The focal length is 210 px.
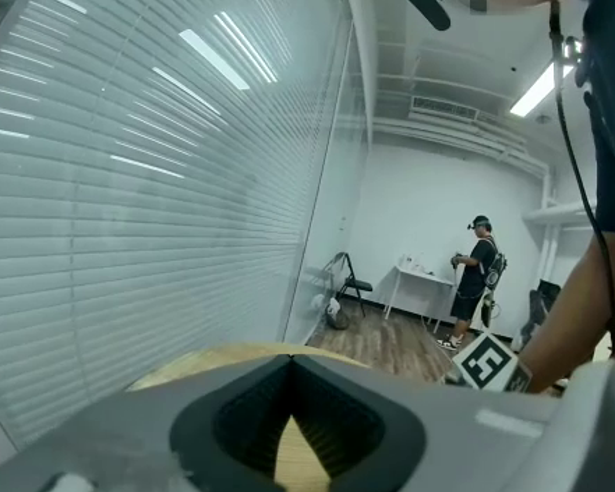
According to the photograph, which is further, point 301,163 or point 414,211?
point 414,211

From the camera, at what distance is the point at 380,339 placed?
7.161 ft

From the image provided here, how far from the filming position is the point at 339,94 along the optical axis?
3.277ft

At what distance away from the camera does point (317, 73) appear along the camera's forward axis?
2.321 feet

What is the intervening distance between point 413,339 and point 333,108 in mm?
2561

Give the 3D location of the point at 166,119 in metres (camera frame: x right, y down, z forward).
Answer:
(-0.209, -0.196, 0.250)

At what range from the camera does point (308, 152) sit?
0.827 m

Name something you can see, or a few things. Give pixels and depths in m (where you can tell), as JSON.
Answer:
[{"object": "tabletop", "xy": [197, 370]}, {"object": "person", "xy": [479, 283], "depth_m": 2.140}]

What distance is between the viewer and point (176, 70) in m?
0.231

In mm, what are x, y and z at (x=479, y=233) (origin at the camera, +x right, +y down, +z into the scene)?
(2139, -156, 2287)

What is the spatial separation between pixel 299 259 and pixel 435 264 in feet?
9.218

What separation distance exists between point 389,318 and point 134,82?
3280mm

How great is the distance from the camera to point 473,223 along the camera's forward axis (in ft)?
7.709

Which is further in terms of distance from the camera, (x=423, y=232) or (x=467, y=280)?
(x=423, y=232)

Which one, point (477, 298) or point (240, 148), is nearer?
point (240, 148)

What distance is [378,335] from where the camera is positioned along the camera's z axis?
2278mm

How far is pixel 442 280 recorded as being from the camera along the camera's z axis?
2.776 metres

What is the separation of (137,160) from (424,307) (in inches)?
143.01
